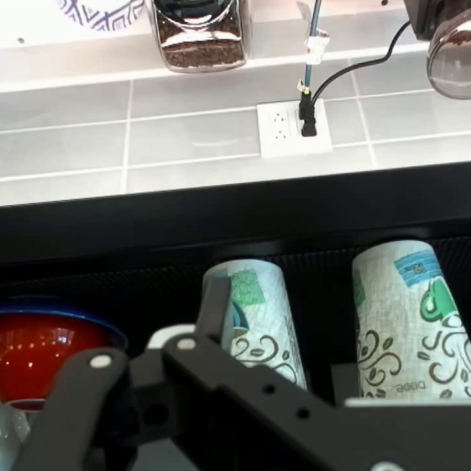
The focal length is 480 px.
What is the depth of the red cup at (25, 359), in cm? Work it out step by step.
Actual size: about 7.3 cm
Endpoints: (24, 409), (27, 313)
Size in pixels = sqrt((27 - 24)^2 + (409 - 313)^2) = 96 px
Distance from the camera = focal length * actual size / size in pixels = 480 * 7.3 / 96 = 36.5 cm
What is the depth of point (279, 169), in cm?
78.7
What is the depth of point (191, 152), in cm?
80.5
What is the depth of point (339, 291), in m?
0.39
